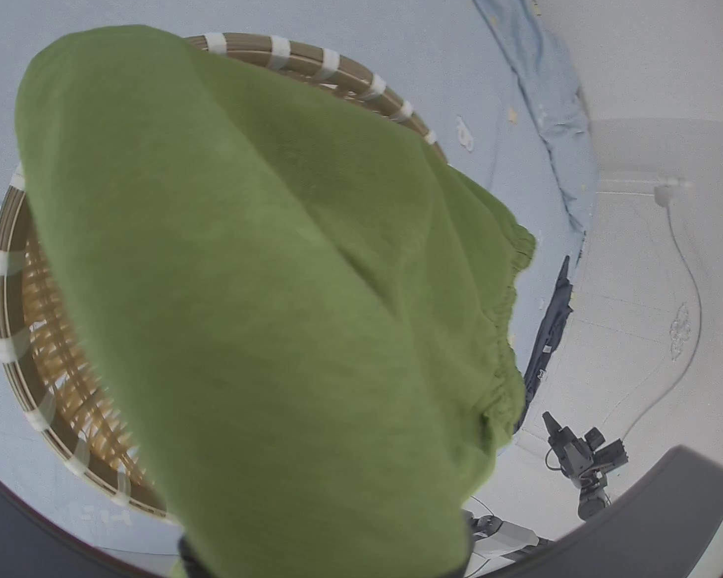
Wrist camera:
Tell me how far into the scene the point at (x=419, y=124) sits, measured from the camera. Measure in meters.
0.139 m
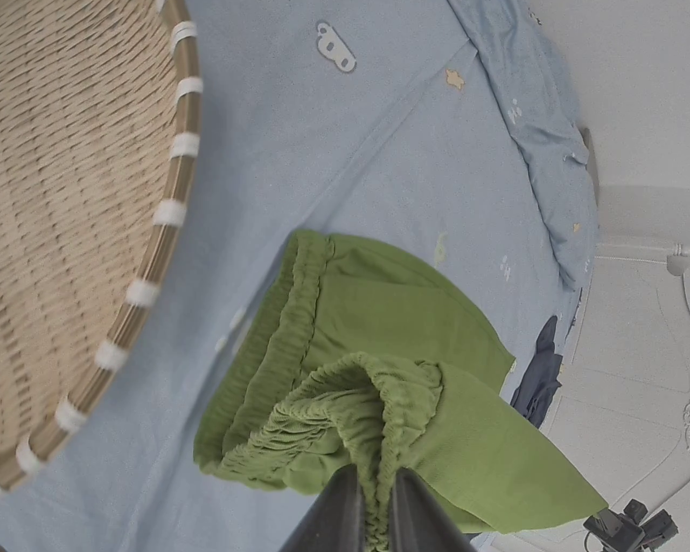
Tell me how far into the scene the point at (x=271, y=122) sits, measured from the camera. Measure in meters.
0.195 m
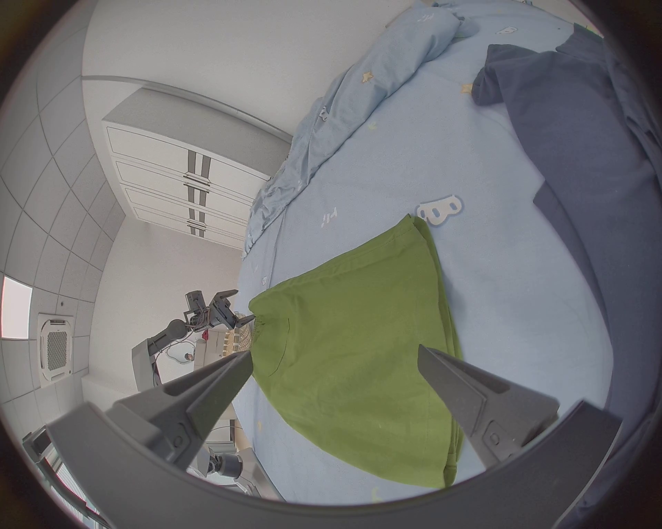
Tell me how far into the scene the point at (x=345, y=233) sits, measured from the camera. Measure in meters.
0.305 m
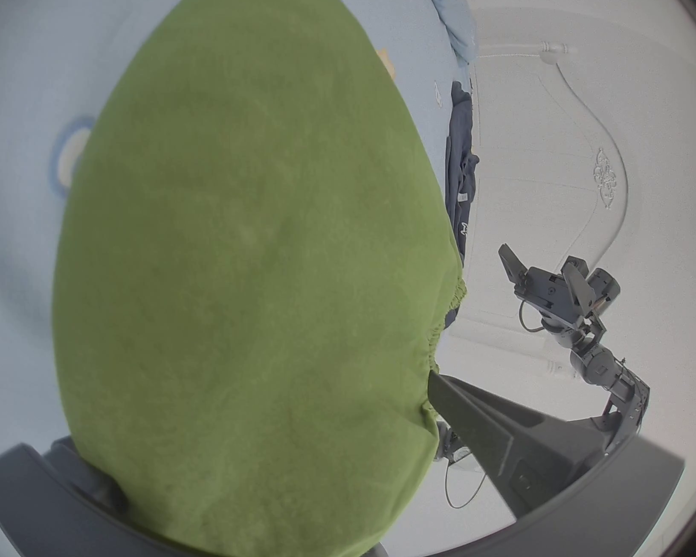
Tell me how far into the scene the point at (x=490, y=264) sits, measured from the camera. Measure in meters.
0.741 m
